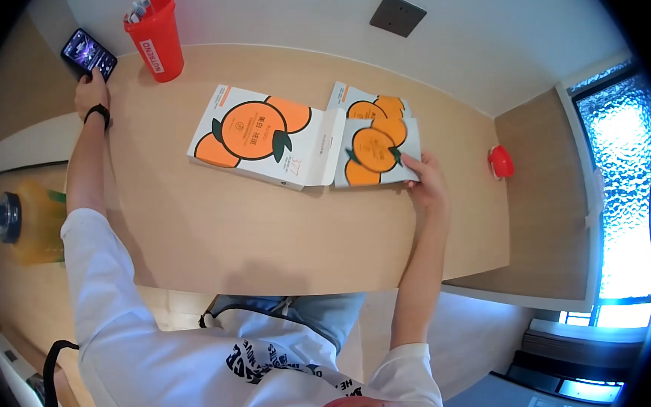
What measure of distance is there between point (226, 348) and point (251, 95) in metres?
0.396

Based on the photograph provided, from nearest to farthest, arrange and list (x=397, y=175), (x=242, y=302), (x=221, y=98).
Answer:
1. (x=221, y=98)
2. (x=397, y=175)
3. (x=242, y=302)

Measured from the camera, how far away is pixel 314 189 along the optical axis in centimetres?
39.0

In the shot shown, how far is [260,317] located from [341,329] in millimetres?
216

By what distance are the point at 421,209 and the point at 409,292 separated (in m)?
0.159

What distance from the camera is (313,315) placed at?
540mm

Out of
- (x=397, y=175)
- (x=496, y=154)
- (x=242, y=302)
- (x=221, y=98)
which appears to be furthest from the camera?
(x=496, y=154)

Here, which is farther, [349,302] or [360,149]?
[349,302]

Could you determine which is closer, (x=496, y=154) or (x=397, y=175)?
(x=397, y=175)

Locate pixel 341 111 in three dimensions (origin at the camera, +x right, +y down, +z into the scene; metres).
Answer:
(0.027, -0.150, 0.357)

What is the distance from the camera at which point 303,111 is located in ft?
1.216

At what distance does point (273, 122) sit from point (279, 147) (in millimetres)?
46

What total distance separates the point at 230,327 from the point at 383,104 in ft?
1.934

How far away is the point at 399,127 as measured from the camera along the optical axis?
439 millimetres

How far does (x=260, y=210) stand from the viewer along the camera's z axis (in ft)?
1.153

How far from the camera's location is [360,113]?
432 millimetres

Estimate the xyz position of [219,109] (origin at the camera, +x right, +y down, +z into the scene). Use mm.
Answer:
(-171, -156, 329)

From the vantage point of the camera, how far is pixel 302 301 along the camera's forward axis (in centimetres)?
57.0

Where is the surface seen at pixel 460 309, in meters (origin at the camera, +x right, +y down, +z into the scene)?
(1.146, 0.869, 1.538)

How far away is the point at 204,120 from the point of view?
0.320 m

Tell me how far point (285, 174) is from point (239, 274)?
6.73 inches

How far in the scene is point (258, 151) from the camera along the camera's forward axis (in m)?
0.339

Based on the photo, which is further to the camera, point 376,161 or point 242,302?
point 242,302
